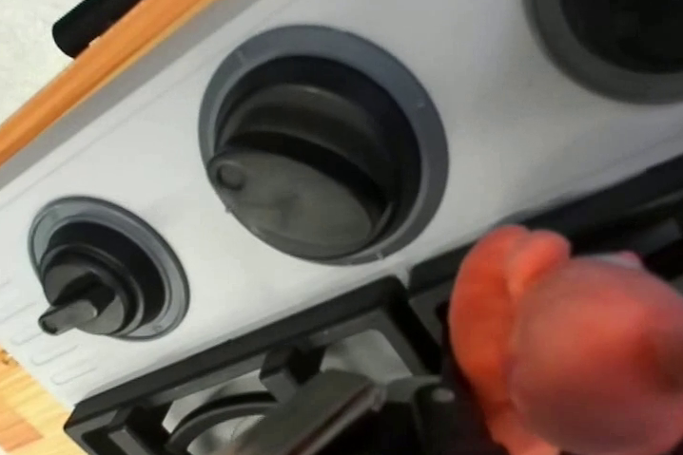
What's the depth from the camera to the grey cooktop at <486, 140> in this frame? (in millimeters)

Roughly 150 millimeters from the viewpoint.

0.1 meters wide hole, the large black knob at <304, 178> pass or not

Yes

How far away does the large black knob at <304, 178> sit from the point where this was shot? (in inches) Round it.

Estimated at 6 inches.

